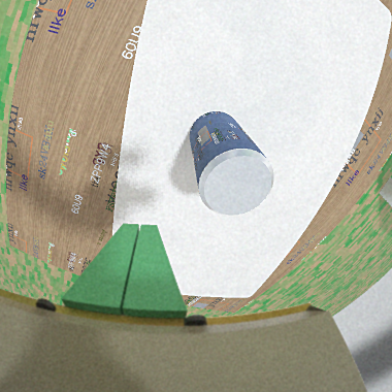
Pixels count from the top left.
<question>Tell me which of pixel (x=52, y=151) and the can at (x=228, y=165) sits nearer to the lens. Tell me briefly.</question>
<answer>The can at (x=228, y=165), I think.</answer>
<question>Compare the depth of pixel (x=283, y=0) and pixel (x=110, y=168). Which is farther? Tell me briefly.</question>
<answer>Pixel (x=110, y=168), I'd say.</answer>
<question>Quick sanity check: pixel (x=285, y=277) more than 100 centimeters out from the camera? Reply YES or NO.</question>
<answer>YES</answer>
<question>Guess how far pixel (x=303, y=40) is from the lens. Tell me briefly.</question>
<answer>I'd estimate 21.4 centimeters.</answer>
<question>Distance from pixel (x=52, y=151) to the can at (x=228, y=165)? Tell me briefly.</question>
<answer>Straight line: 25.4 centimeters.</answer>
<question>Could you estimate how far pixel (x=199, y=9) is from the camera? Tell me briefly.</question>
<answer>The camera is 18.8 centimeters from pixel (x=199, y=9).</answer>
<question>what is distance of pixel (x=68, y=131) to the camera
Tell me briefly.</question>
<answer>That's 25.8 centimeters.</answer>
